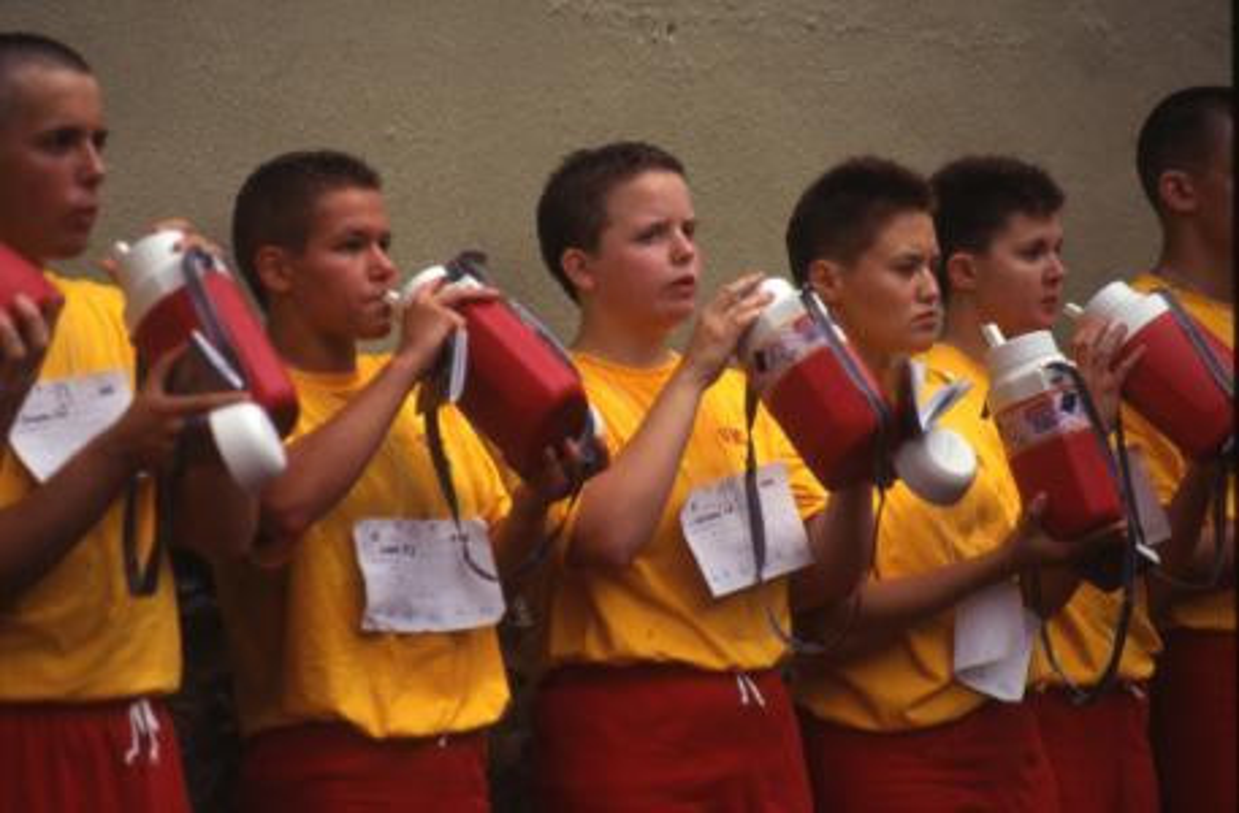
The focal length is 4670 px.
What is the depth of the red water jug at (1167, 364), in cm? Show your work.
Opposite edges: (1084, 305), (1232, 437)
Physical size: about 29.9 cm
Size in the image = sqrt((1232 - 1084)^2 + (437 - 305)^2) = 198 px
Distance = focal length * physical size / size in the image = 4670 * 29.9 / 198 = 705.2 cm
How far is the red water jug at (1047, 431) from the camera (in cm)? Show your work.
Opposite edges: (994, 324), (1071, 539)
Physical size: about 33.1 cm
Size in the image = sqrt((1071 - 994)^2 + (539 - 324)^2) = 228 px
Distance = focal length * physical size / size in the image = 4670 * 33.1 / 228 = 678.0 cm
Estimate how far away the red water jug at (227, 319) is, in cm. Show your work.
Opposite edges: (168, 228), (283, 437)
Physical size: about 27.8 cm
Size in the image = sqrt((283 - 168)^2 + (437 - 228)^2) = 239 px
Distance = focal length * physical size / size in the image = 4670 * 27.8 / 239 = 543.2 cm
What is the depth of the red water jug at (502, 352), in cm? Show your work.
Opposite edges: (418, 273), (591, 475)
Physical size: about 34.7 cm
Size in the image = sqrt((591 - 418)^2 + (475 - 273)^2) = 266 px
Distance = focal length * physical size / size in the image = 4670 * 34.7 / 266 = 609.2 cm
